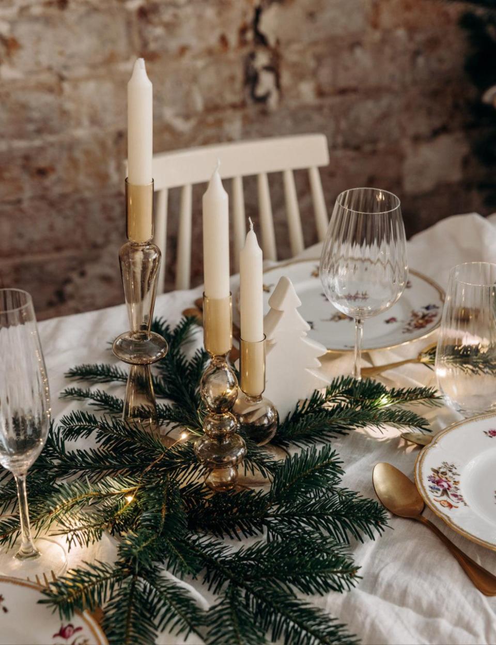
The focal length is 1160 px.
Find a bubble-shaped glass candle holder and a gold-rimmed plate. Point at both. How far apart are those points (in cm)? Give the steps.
Bubble-shaped glass candle holder: pixel (220, 400), depth ≈ 100.9 cm
Gold-rimmed plate: pixel (376, 327), depth ≈ 130.7 cm
Offset across the image ≈ 18.1 cm
Depth offset = 130.7 - 100.9 = 29.8 cm
Total distance = sqrt(offset across the image^2 + depth offset^2) = sqrt(18.1^2 + 29.8^2) = 34.9 cm
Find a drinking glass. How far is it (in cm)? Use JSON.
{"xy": [364, 257], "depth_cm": 117.5}
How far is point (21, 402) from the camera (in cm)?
95.5
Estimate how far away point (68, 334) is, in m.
1.323
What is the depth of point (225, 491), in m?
1.050
